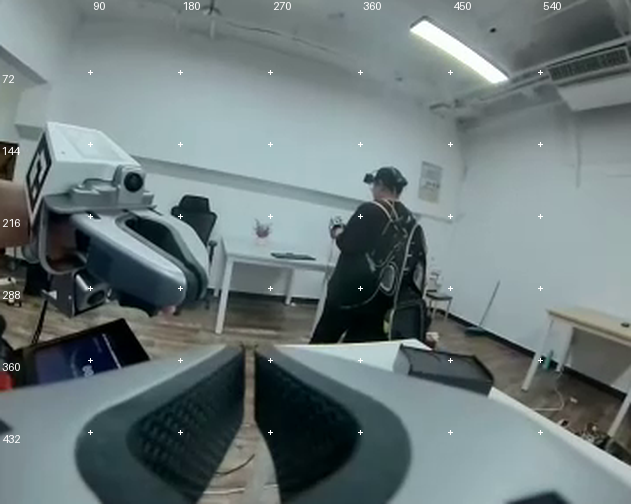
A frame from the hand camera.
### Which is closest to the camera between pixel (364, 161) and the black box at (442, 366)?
the black box at (442, 366)

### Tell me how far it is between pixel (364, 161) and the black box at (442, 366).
9.4 ft

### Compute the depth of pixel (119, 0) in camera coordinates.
4.7 ft

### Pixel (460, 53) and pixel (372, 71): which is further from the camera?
pixel (372, 71)

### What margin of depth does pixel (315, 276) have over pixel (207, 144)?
2.7 ft

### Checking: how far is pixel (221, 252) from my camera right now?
8.3 ft

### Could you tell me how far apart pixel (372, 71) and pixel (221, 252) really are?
8.9 ft

